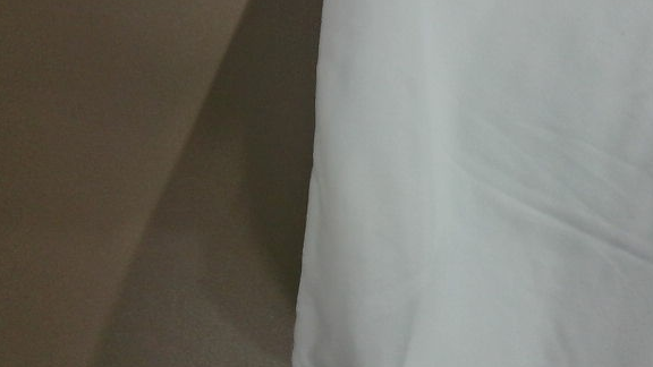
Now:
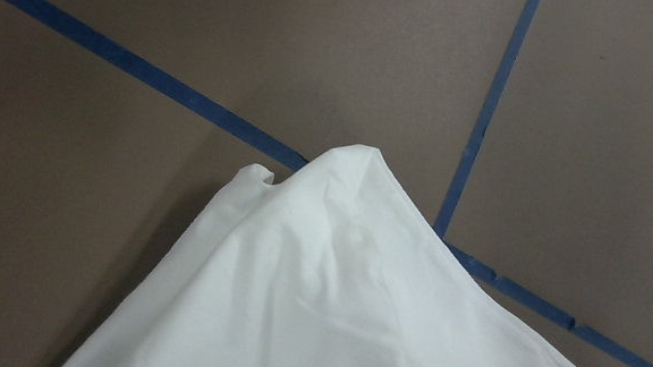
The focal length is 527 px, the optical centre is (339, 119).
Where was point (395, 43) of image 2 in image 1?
out of view
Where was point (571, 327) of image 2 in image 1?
out of view
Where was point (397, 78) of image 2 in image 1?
out of view
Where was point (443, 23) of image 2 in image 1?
out of view
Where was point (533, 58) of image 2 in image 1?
out of view
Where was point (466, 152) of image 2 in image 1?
out of view
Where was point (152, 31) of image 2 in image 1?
out of view
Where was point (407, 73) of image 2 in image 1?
out of view
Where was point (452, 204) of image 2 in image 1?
out of view
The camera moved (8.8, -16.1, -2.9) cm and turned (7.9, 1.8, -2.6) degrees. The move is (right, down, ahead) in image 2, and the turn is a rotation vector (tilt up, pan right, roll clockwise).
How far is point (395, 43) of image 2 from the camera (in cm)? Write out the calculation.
In image 1: out of view, so can't triangulate
Depth by eye ~ 32.4 cm
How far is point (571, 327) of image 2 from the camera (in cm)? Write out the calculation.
In image 1: out of view, so can't triangulate
Depth by eye ~ 36.1 cm
